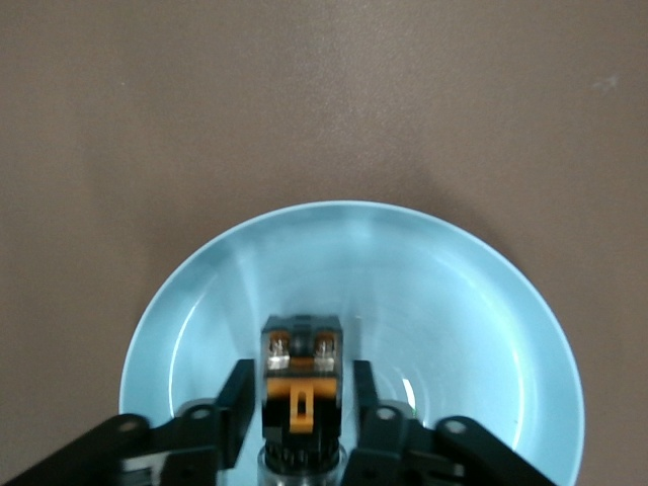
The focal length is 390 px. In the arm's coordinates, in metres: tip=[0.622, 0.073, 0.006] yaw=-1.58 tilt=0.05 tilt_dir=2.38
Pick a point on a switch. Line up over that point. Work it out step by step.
Switch: at (303, 389)
Spot straight below the gripper: (302, 395)
Offset right in the picture ≈ 0.005 m
Offset up in the picture ≈ 0.021 m
Picture right, in the arm's axes = (cos(yaw), sin(yaw)) = (cos(-1.58), sin(-1.58)) = (-0.009, -1.000)
Picture up, in the arm's axes = (-sin(yaw), cos(yaw)) = (1.000, -0.009)
Move = offset right × picture right + offset up × picture up = 0.005 × (-0.009, -1.000) + 0.021 × (1.000, -0.009) = (0.021, -0.005) m
Goal = tip + move = (0.622, 0.073) + (0.021, -0.005) = (0.643, 0.068) m
Distance to move = √(0.021² + (-0.005)²) = 0.022 m
Already lined up (within 0.02 m)? 0.022 ≥ 0.02, so no
